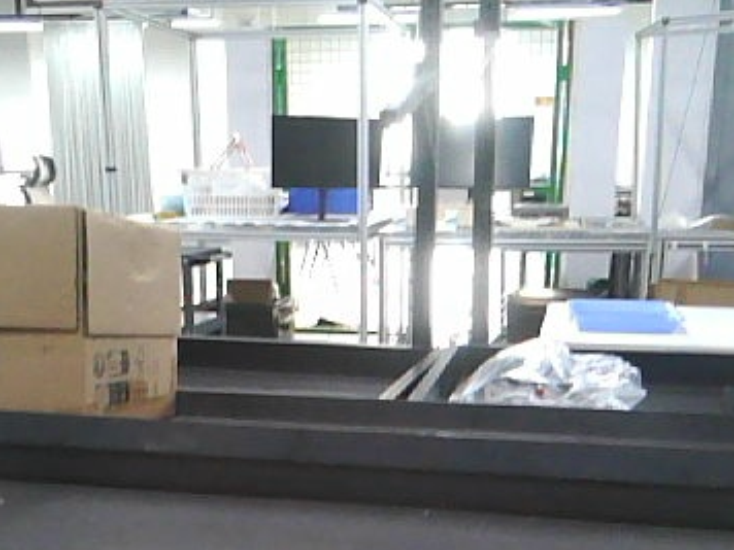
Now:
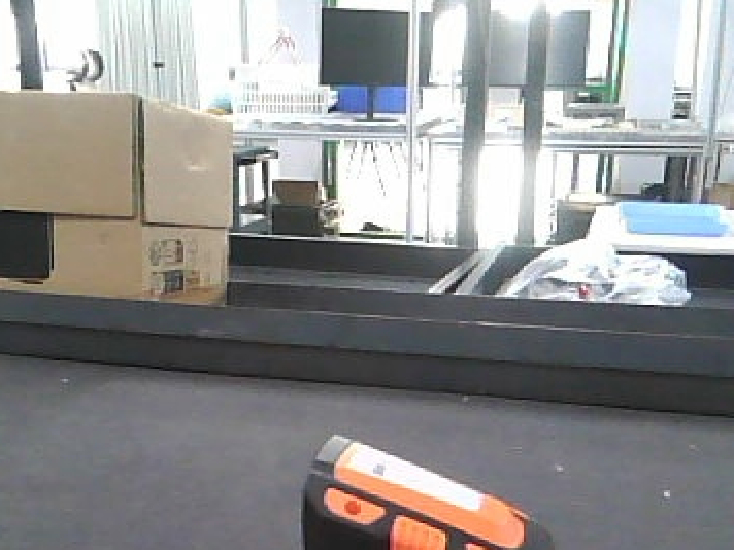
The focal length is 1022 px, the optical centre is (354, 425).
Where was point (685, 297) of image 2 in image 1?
[641, 395]
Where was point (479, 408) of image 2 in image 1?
[441, 523]
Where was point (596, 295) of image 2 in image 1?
[553, 395]
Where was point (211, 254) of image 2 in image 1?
[159, 363]
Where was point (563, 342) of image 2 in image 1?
[526, 453]
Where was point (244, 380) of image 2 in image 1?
[193, 496]
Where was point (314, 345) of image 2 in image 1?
[267, 458]
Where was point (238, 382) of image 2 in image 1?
[186, 499]
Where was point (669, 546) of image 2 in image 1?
out of view
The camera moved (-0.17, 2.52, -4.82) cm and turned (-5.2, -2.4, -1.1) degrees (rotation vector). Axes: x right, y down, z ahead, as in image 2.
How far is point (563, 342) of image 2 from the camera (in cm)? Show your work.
Match in image 1: (526, 453)
Lens distortion: small
With the camera's turn undone = (526, 453) rotated by (5.2, 2.4, 1.1) degrees = (571, 364)
Shift in y = 364 - 342 = 22 px
Pixels from centre = 364 - 425 = -61 px
Depth = (focal length * move down - pixels from centre * move ahead) / shift = (1022 * 2.52 - (-61) * (-4.82)) / 22 = (2575.44 - 294.02) / 22 = 2281.42 / 22 = 103.7 cm
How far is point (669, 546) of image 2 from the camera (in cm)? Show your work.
Match in image 1: out of view, so can't triangulate
Depth ~ 74.6 cm
